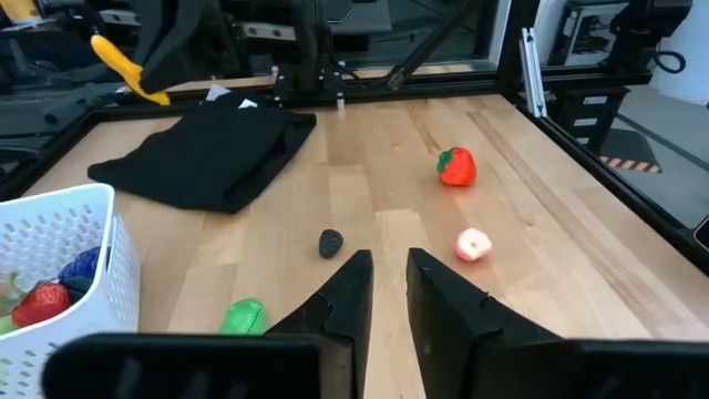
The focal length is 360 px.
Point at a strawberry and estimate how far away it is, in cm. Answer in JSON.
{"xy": [456, 167], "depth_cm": 41.2}
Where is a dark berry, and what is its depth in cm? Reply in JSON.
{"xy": [330, 237], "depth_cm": 34.3}
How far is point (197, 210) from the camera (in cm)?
40.8
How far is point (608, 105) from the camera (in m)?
0.677
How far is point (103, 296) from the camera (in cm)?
22.5
